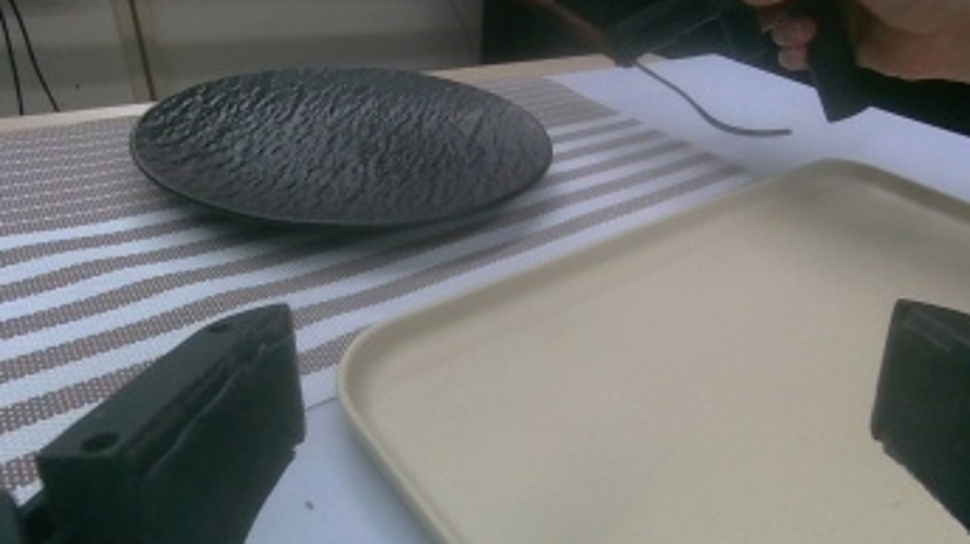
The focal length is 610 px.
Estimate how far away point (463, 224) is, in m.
0.300
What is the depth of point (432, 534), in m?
0.155
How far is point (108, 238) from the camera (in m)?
0.255
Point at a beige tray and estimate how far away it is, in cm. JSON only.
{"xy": [610, 412], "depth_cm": 20.5}
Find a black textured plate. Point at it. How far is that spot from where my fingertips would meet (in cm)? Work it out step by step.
Where the fingertips would meet: pixel (577, 328), depth ≈ 11.4 cm
Black textured plate: pixel (320, 147), depth ≈ 33.7 cm
Ahead = object depth - fingertip depth = 33.7 - 11.4 = 22.3 cm
Right of the fingertips ≈ -12.3 cm
Down from the fingertips ≈ -8.5 cm
Total distance = √(ahead² + right² + down²) = √(22.3² + (-12.3)² + (-8.5)²) = 26.8 cm
